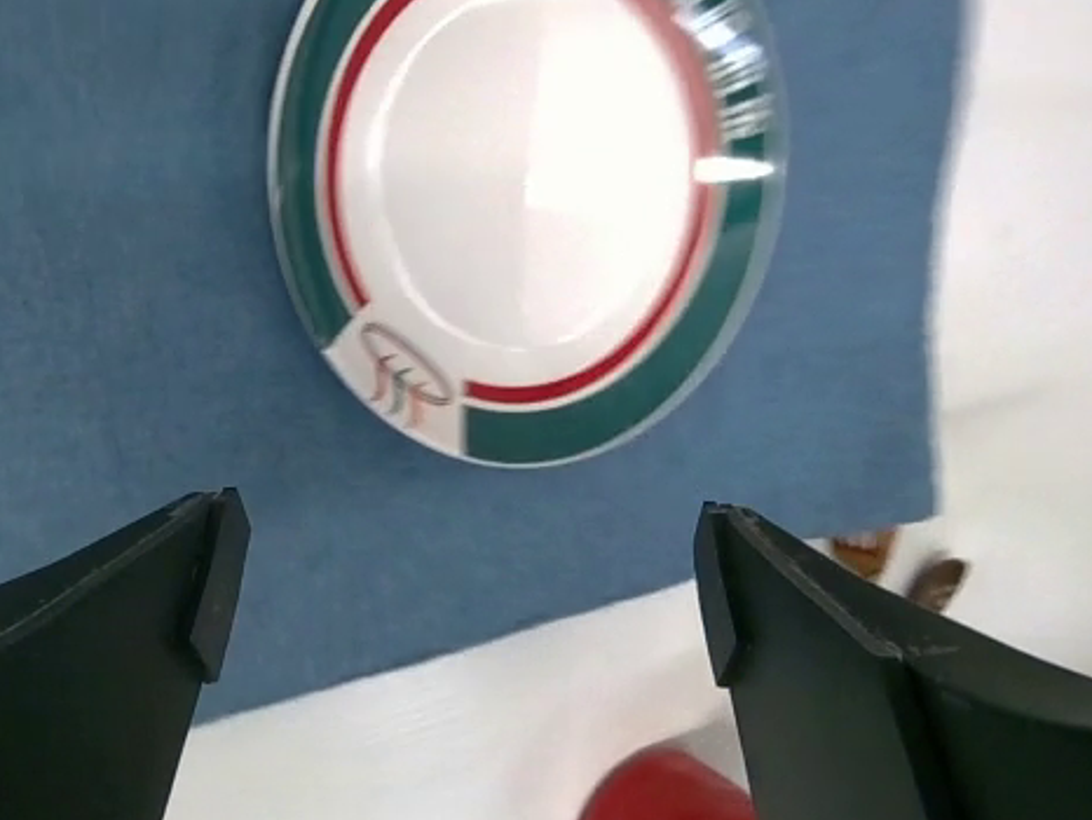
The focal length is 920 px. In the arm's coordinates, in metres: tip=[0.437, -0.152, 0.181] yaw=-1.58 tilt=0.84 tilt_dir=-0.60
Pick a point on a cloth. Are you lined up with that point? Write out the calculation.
Cloth: pixel (24, 329)
Going straight down, the gripper lands at: (213, 378)
Offset right in the picture: about -0.050 m
Offset up in the picture: about 0.018 m
Picture right, in the arm's axes = (cos(yaw), sin(yaw)) = (cos(-1.58), sin(-1.58)) = (-0.009, -1.000)
Picture up, in the arm's axes = (-sin(yaw), cos(yaw)) = (1.000, -0.009)
Move = offset right * picture right + offset up * picture up = -0.050 * (-0.009, -1.000) + 0.018 * (1.000, -0.009) = (0.018, 0.050) m
Target = tip + move = (0.437, -0.152) + (0.018, 0.050) = (0.455, -0.102) m
Distance to move = sqrt(0.018^2 + 0.050^2) = 0.053 m
Lined up (within 0.02 m)? 0.053 >= 0.02, so no
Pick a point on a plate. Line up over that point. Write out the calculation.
Plate: pixel (526, 153)
Going straight down, the gripper lands at: (213, 378)
Offset right in the picture: about 0.109 m
Offset up in the picture: about 0.070 m
Picture right, in the arm's axes = (cos(yaw), sin(yaw)) = (cos(-1.58), sin(-1.58)) = (-0.009, -1.000)
Picture up, in the arm's axes = (-sin(yaw), cos(yaw)) = (1.000, -0.009)
Move = offset right * picture right + offset up * picture up = 0.109 * (-0.009, -1.000) + 0.070 * (1.000, -0.009) = (0.069, -0.110) m
Target = tip + move = (0.437, -0.152) + (0.069, -0.110) = (0.506, -0.262) m
Distance to move = sqrt(0.069^2 + (-0.110)^2) = 0.130 m
Already lined up (within 0.02 m)? 0.130 >= 0.02, so no
